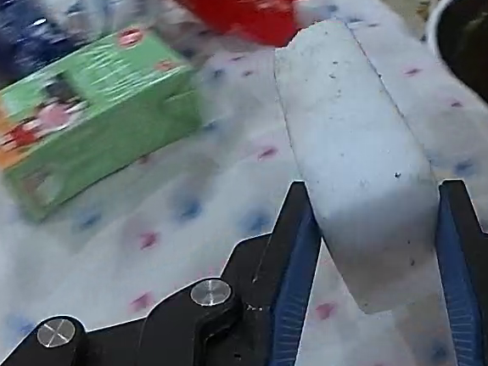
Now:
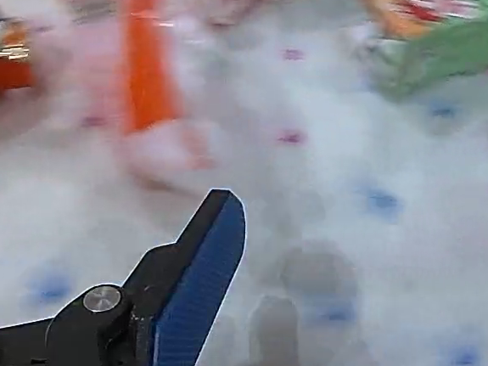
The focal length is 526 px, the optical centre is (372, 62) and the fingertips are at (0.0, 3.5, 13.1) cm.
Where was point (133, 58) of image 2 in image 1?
out of view
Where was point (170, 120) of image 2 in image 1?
out of view
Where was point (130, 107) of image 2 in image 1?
out of view
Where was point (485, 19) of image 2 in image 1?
[91, 120]
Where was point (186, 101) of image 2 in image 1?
out of view
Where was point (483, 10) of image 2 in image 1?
[89, 111]
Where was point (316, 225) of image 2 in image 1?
out of view
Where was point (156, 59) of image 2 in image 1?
out of view
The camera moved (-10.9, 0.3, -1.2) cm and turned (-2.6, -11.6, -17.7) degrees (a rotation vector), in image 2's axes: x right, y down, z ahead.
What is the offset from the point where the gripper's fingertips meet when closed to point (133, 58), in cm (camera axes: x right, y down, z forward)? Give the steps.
Match in image 1: out of view, so can't triangulate
Depth by eye ~ 13.8 cm
Right of the camera ~ -6.8 cm
Down from the camera ~ -0.1 cm
From the fingertips = (right, down, depth) - fingertips = (-6.8, -0.1, 13.8) - (0.0, 3.5, 13.1) = (-6.8, -3.6, 0.7) cm
If I closed now, would that point be between the fingertips? no
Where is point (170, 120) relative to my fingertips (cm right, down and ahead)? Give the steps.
Match in image 1: out of view, so can't triangulate
Depth by eye ~ 12.8 cm
Right of the camera ~ -5.2 cm
Down from the camera ~ 1.5 cm
From the fingertips = (right, down, depth) - fingertips = (-5.2, 1.5, 12.8) - (0.0, 3.5, 13.1) = (-5.2, -2.0, -0.3) cm
If I closed now, would that point be between the fingertips? no
